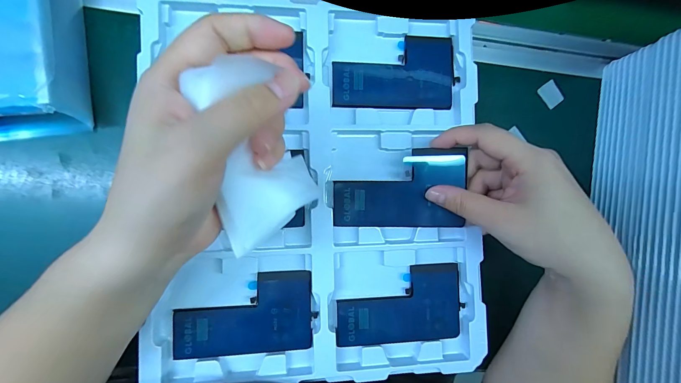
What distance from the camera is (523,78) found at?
30.8cm

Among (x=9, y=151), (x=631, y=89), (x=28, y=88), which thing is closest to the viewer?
(x=28, y=88)

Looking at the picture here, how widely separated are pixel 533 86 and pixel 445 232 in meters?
0.181

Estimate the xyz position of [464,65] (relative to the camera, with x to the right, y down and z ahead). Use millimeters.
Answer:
(112, -114, 273)

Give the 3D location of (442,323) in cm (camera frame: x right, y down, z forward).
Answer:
(9.0, 11.6, 26.5)

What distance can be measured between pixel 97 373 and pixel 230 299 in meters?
0.094

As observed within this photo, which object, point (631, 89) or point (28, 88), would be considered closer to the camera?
point (28, 88)

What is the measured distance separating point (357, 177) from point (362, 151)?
0.027 m

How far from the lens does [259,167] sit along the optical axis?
0.171m

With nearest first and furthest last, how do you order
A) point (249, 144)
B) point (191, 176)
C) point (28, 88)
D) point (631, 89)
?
point (191, 176) → point (249, 144) → point (28, 88) → point (631, 89)

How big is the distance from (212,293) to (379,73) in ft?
0.769

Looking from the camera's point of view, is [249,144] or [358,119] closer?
[249,144]

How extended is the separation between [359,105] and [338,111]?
0.020m

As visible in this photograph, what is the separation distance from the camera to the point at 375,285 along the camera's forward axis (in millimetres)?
267

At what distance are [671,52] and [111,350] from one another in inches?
19.45

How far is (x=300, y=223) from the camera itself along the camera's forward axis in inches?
10.15

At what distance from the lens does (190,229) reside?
0.479 ft

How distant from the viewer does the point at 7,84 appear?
0.703ft

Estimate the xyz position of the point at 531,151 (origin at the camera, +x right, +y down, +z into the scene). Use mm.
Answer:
(125, -26, 199)

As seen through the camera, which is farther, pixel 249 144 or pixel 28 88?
pixel 28 88

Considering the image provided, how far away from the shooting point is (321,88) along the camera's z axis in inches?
10.01

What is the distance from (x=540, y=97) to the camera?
30.7cm

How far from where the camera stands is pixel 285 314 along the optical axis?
9.89 inches
